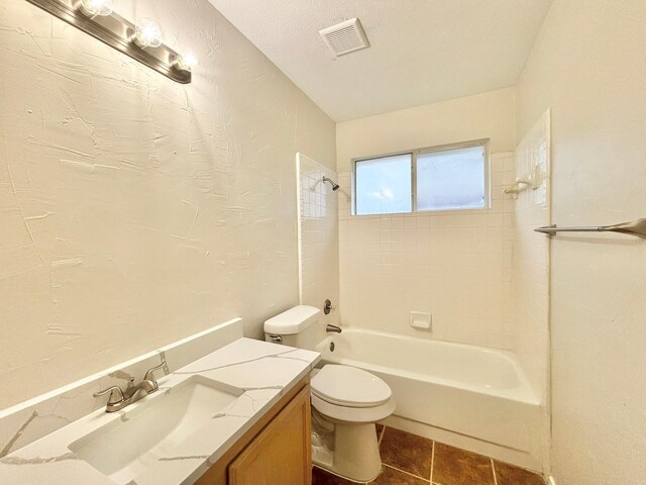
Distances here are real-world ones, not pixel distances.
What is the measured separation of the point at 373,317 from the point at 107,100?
7.69 feet

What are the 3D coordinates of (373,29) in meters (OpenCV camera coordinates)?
(0.27, -1.14, 1.40)

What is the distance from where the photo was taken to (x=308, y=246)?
204 cm

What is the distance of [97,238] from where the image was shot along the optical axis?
0.83 meters

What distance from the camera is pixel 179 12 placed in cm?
109

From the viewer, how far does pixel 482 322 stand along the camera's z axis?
2.12 metres

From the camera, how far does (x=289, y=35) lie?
56.6 inches

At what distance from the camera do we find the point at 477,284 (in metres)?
2.13

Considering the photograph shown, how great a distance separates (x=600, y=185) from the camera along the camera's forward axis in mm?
896

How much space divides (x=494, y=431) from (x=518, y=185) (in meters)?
1.57

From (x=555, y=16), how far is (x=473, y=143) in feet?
3.29

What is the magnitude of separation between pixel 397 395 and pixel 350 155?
6.80ft

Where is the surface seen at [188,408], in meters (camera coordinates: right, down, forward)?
(-0.49, 0.61, 0.95)

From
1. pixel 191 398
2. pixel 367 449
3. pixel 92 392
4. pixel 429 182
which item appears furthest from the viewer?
pixel 429 182

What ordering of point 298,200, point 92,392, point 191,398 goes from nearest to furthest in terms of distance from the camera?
point 92,392 → point 191,398 → point 298,200

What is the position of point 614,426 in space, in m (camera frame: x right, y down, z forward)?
(0.92, 0.58, 0.82)

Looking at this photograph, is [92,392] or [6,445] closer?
[6,445]

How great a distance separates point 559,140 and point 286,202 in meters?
1.49

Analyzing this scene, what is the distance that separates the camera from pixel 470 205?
2221 mm

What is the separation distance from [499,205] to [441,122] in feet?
2.75

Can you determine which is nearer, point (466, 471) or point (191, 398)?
point (191, 398)

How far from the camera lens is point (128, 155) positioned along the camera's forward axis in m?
0.91

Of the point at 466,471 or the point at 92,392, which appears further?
the point at 466,471
